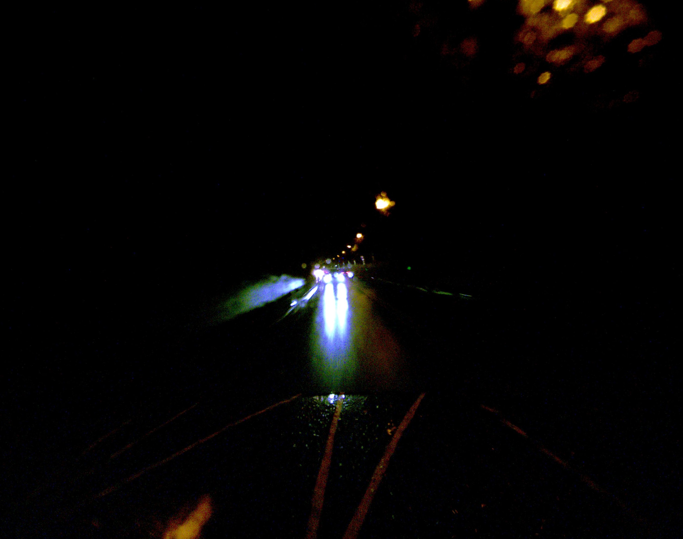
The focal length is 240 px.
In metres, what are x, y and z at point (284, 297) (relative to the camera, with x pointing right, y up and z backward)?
(-3.31, -1.44, -13.64)

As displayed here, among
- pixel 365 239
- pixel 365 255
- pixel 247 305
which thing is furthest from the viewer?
pixel 365 255

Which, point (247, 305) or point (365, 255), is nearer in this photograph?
point (247, 305)

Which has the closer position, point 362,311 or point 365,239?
point 362,311

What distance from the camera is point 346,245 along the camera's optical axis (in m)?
33.0

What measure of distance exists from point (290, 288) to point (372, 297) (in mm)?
5382

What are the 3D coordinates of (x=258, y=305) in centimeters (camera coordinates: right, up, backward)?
(-333, -132, -945)

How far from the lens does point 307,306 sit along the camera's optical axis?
11.3 meters

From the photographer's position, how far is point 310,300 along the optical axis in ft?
44.0

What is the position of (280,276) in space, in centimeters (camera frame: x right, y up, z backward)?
(-353, -22, -1359)

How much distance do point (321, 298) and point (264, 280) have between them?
4.46m

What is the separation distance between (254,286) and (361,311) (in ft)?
14.1

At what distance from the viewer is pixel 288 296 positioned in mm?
14251

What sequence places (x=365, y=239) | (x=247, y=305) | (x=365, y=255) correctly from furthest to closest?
(x=365, y=255) > (x=365, y=239) > (x=247, y=305)

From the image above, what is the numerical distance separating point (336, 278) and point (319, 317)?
64.9ft

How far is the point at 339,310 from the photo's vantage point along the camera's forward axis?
9.75 m

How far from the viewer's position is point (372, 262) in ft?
142

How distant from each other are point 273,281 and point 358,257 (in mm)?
44735

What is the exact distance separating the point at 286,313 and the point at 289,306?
153 centimetres

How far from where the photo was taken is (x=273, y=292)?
38.0 ft

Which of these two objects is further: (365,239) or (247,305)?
(365,239)

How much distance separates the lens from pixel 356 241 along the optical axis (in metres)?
28.7

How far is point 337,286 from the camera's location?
92.9 ft
